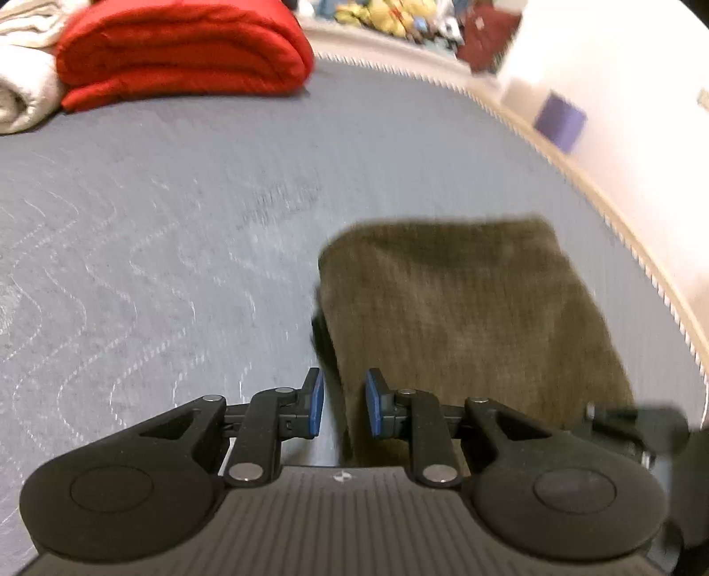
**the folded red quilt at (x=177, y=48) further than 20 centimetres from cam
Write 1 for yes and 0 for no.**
1

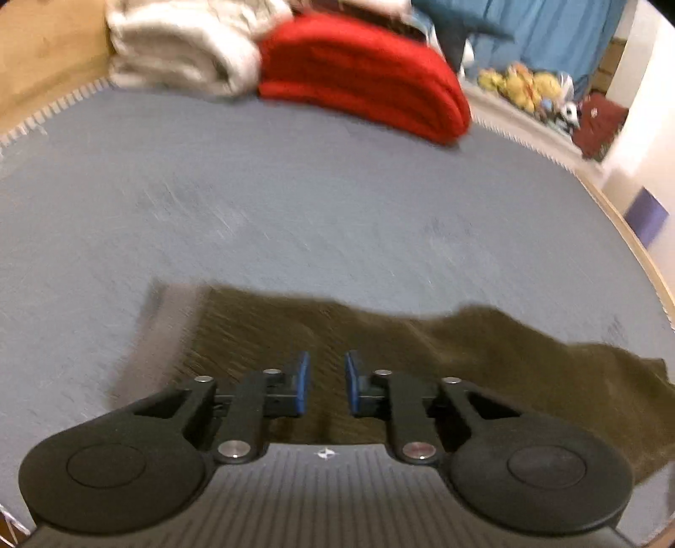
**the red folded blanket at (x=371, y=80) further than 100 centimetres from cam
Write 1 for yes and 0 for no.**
0

